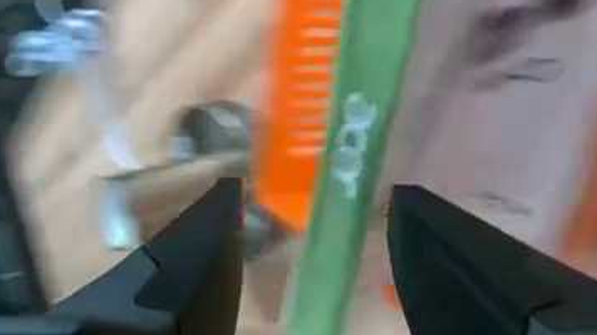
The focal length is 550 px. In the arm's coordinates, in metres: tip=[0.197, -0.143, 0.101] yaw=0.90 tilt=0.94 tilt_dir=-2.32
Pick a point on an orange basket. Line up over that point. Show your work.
Orange basket: at (302, 67)
Spot straight below the gripper: (562, 113)
Error right in the image ≈ -0.078 m
Error up in the image ≈ 0.005 m
Image right, in the arm's axes = (cos(yaw), sin(yaw)) = (cos(0.90), sin(0.90)) = (0.622, 0.783)
Image up, in the arm's axes = (-sin(yaw), cos(yaw)) = (-0.783, 0.622)
Move = error right * image right + error up * image up = -0.078 * (0.622, 0.783) + 0.005 * (-0.783, 0.622) = (-0.052, -0.058) m
New position = tip + move = (0.197, -0.143) + (-0.052, -0.058) = (0.145, -0.201) m
Distance to move = sqrt((-0.052)^2 + (-0.058)^2) = 0.078 m
Lined up before the move (within 0.02 m)? 0.078 >= 0.02, so no
